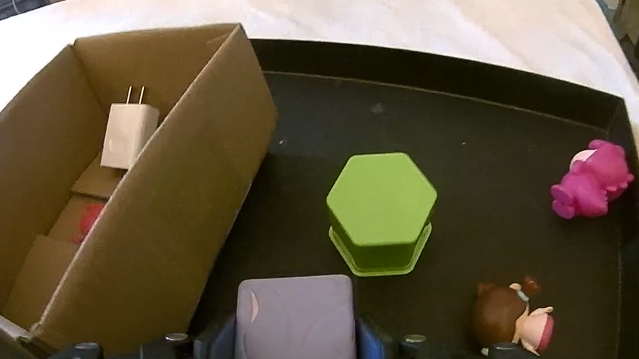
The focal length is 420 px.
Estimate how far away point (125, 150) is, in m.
0.282
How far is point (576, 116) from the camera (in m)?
0.269
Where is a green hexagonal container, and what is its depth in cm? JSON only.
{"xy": [380, 213], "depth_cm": 19.8}
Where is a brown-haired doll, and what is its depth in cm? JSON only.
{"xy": [509, 314], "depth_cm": 18.1}
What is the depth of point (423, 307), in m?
0.216
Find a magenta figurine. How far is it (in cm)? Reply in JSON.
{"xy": [592, 180], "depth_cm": 20.9}
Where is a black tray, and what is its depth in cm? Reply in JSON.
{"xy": [481, 119], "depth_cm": 29.2}
